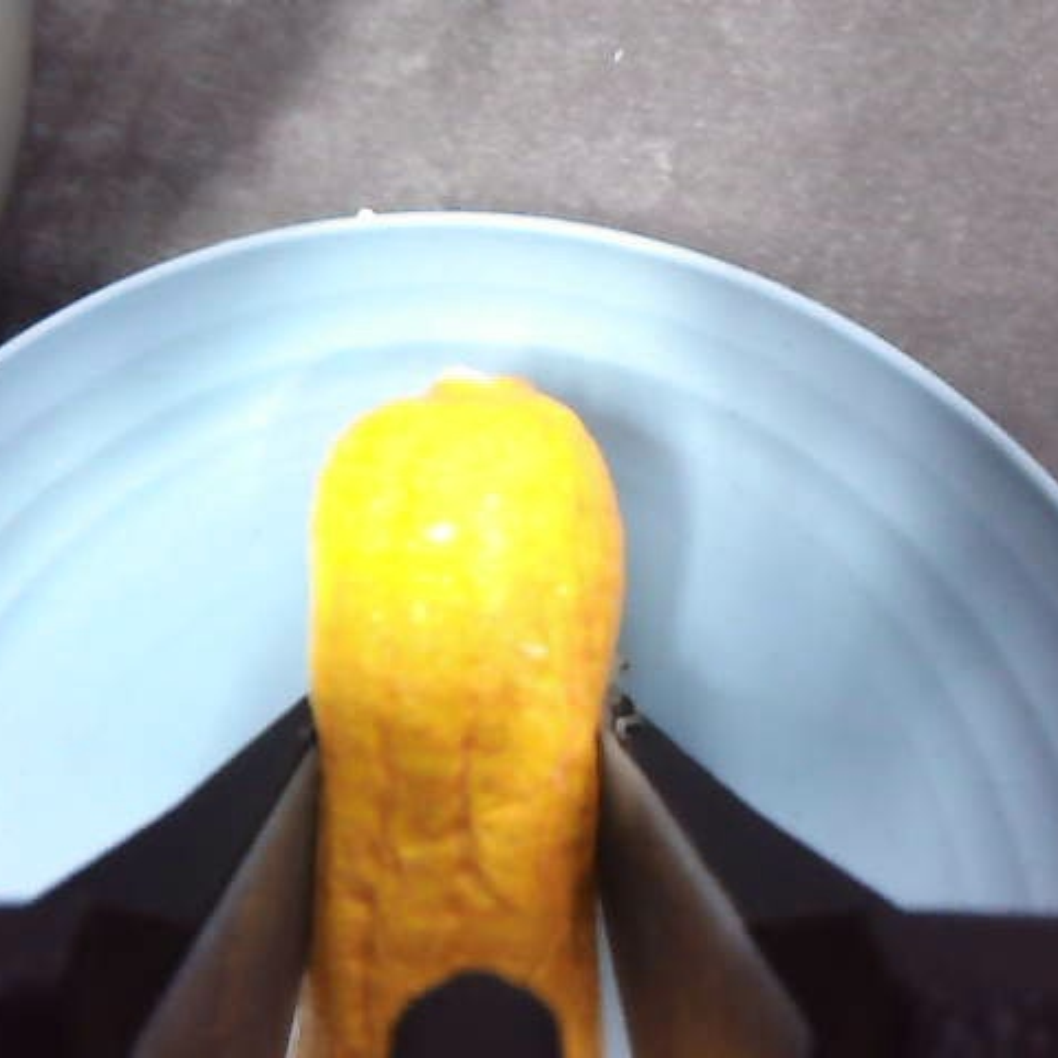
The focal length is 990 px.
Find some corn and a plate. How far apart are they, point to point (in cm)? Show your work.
Corn: at (463, 640), depth ≈ 10.5 cm
Plate: at (840, 554), depth ≈ 13.8 cm
Difference across the image ≈ 5.3 cm
Depth difference = 13.8 - 10.5 = 3.3 cm
Total distance = √(difference across the image² + depth difference²) = √(5.3² + 3.3²) = 6.2 cm
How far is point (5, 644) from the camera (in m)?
0.150
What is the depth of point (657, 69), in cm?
17.0
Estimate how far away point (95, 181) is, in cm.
17.9
